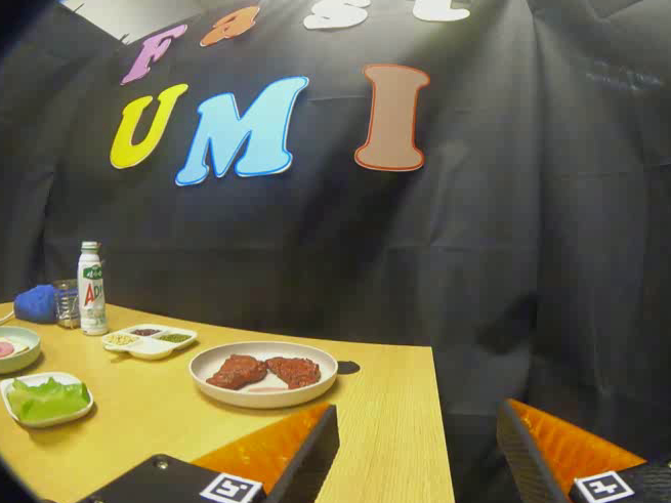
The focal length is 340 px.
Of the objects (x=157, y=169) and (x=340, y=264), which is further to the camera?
(x=157, y=169)

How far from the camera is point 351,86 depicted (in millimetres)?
669

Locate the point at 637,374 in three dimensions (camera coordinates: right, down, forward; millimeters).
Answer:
(486, 234, 349)

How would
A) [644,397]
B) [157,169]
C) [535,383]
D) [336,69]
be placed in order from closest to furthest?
[644,397] → [535,383] → [336,69] → [157,169]

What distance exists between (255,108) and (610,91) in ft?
2.524

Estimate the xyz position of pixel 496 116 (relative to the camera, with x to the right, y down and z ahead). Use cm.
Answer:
(29.9, -32.1, 56.5)

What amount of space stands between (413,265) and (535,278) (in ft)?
0.771

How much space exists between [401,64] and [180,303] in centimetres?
80.5

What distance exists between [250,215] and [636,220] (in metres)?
0.746

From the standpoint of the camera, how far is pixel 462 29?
0.576 metres

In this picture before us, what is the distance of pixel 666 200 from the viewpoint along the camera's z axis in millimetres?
347

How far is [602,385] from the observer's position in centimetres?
39.8

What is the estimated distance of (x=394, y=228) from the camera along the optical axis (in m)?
0.622

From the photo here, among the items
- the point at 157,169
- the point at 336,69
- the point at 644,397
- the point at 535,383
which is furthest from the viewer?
the point at 157,169

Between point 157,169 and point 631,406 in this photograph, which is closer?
point 631,406

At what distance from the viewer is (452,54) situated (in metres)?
0.610

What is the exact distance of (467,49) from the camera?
1.905 feet

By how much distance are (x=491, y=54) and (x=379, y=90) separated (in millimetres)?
260

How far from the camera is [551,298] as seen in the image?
0.520m

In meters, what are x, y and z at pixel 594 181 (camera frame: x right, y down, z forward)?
(0.445, -0.157, 0.454)

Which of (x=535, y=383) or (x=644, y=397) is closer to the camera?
(x=644, y=397)

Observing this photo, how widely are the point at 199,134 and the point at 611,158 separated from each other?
3.018ft

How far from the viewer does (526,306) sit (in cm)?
54.1
